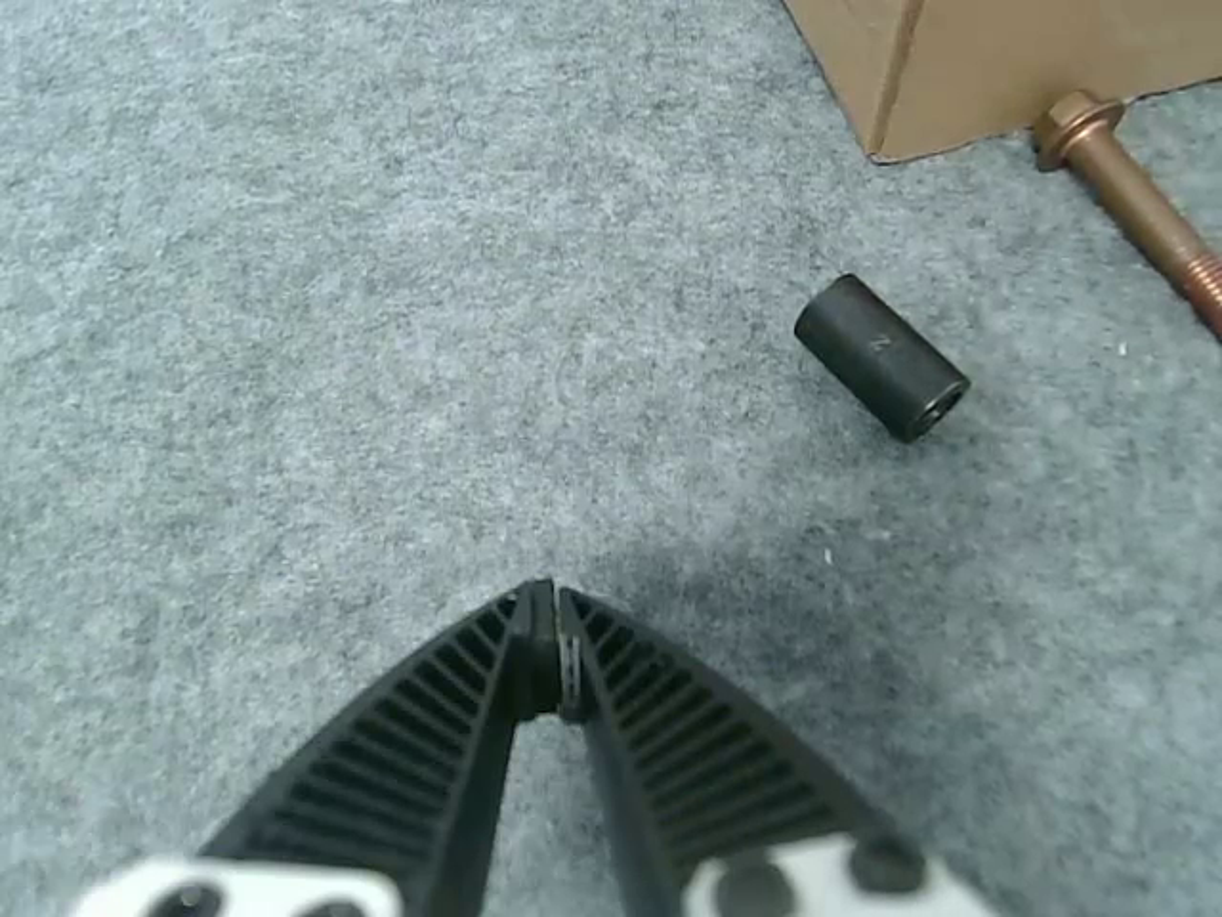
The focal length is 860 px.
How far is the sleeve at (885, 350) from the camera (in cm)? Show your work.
True size: about 1.8 cm
Edge pixels: (847, 389), (910, 325)
Apparent size = sqrt((910 - 847)^2 + (389 - 325)^2) = 90 px
Distance = focal length * true size / apparent size = 860 * 1.8 / 90 = 17.2 cm
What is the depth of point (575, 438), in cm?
18.8
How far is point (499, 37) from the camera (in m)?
0.24
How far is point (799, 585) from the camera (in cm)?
17.2
